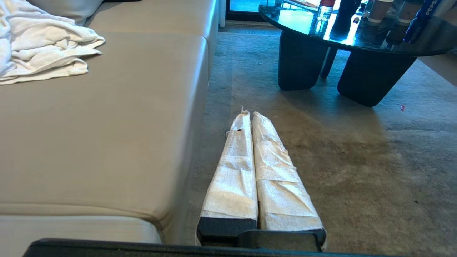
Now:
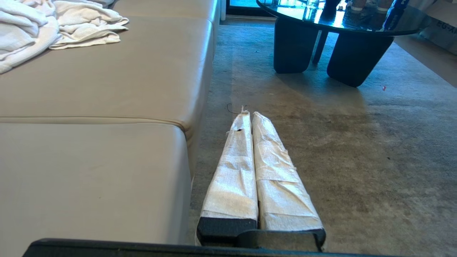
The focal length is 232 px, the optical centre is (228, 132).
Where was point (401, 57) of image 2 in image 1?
[418, 69]
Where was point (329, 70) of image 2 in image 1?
[339, 87]
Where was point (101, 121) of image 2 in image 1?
[32, 214]
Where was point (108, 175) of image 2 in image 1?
out of view
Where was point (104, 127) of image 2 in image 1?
[35, 228]
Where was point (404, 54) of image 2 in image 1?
[421, 65]
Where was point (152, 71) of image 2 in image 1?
[121, 120]
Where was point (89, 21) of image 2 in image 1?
[54, 43]
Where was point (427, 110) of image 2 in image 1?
[455, 136]
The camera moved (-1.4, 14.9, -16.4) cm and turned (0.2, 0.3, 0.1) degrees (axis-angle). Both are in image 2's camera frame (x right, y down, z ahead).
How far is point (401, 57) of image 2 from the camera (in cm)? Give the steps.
Match in image 1: (418, 69)
Lens distortion: small
Corrected for the turn = (418, 69) rotated by (-0.2, -0.3, -0.1) degrees = (416, 70)
Parallax in x = 416 - 401 = 15 px
Pixels from centre = 416 - 228 = 188 px
Depth = (focal length · move right - pixels from centre · move ahead) / parallax = (232 · (-1.4) - 188 · (-16.4)) / 15 = (-324.8 - (-3083.2)) / 15 = 2758.4 / 15 = 183.9 cm
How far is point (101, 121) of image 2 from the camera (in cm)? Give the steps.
Match in image 1: (32, 214)
Lens distortion: small
Corrected for the turn = (32, 214) rotated by (-0.2, -0.3, -0.1) degrees = (30, 216)
Parallax in y = 216 - 121 = 95 px
Pixels from centre = 216 - 132 = 84 px
Depth = (focal length · move down - pixels from centre · move ahead) / parallax = (232 · 14.9 - 84 · (-16.4)) / 95 = (3456.8 - (-1377.6)) / 95 = 4834.4 / 95 = 50.9 cm
